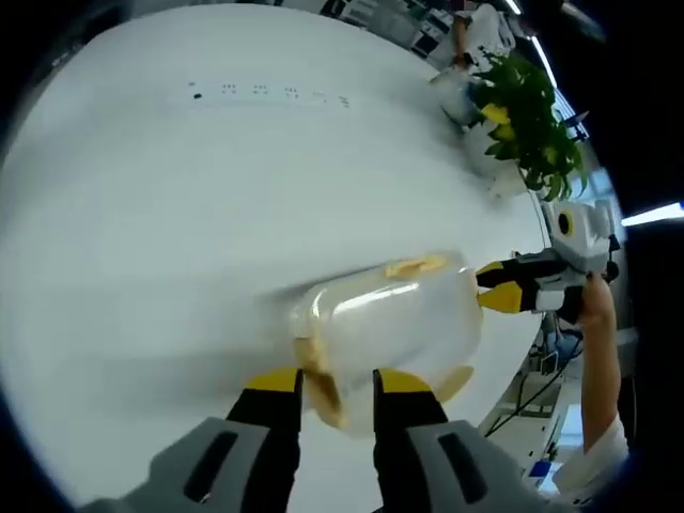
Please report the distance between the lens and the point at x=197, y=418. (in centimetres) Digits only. 12.5
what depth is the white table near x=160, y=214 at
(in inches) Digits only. 5.8
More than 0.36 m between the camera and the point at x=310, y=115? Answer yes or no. no
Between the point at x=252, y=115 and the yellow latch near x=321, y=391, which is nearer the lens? yellow latch near x=321, y=391
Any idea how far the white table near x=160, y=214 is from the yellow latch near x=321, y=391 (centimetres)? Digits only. 18.7
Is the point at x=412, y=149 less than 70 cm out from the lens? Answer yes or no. yes
